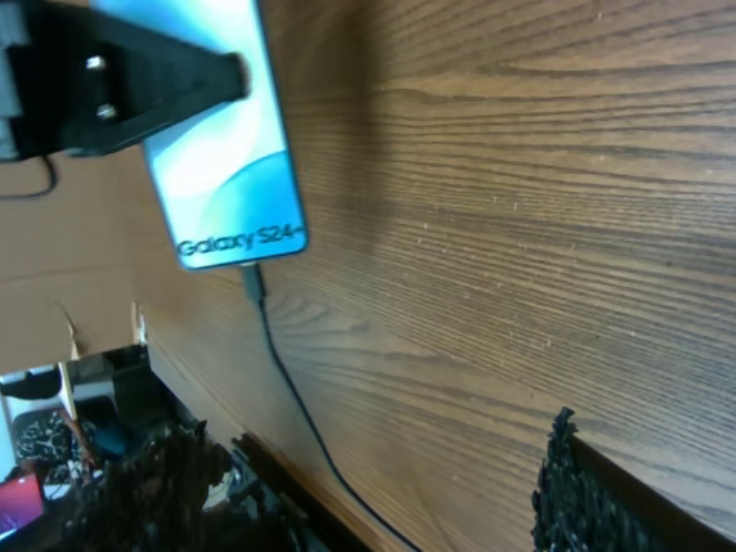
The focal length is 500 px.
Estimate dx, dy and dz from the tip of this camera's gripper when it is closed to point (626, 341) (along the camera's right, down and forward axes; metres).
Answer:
(0.112, -0.006, 0.121)

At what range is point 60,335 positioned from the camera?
0.822m

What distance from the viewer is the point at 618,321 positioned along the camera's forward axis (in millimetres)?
217

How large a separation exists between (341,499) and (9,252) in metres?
0.656

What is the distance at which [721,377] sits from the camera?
0.189m

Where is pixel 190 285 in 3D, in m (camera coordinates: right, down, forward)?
(-0.230, 0.013, 0.652)

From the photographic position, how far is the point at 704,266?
186 millimetres

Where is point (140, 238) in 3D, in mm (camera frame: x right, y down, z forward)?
(-365, -60, 805)

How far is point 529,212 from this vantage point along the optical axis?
241 millimetres

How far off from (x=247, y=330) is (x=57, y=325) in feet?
1.549

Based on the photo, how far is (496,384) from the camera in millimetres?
279

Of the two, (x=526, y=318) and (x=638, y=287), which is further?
(x=526, y=318)

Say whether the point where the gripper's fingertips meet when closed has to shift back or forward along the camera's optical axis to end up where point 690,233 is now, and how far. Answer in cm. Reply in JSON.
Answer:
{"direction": "forward", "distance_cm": 9.3}

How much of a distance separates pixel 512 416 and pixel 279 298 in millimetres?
256

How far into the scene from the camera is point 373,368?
368mm

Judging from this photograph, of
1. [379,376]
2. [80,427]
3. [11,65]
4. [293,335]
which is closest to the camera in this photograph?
[11,65]

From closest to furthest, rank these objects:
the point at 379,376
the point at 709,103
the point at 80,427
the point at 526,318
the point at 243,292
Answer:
the point at 709,103 → the point at 526,318 → the point at 379,376 → the point at 243,292 → the point at 80,427

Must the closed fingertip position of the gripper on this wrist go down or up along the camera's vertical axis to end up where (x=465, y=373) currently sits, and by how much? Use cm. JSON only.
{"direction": "down", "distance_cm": 2.4}

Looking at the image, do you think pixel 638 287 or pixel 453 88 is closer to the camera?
pixel 638 287

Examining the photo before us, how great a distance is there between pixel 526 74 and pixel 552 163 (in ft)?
0.142

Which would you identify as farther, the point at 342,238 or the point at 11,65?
the point at 342,238

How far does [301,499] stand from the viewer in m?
0.482

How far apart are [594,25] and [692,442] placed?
0.582 ft

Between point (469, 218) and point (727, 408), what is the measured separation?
144 millimetres

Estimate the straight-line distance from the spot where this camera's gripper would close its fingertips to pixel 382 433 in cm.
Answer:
29.2

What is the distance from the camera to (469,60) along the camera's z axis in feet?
0.824

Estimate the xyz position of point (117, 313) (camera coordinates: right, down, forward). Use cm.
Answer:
(-43.8, 6.6, 87.7)
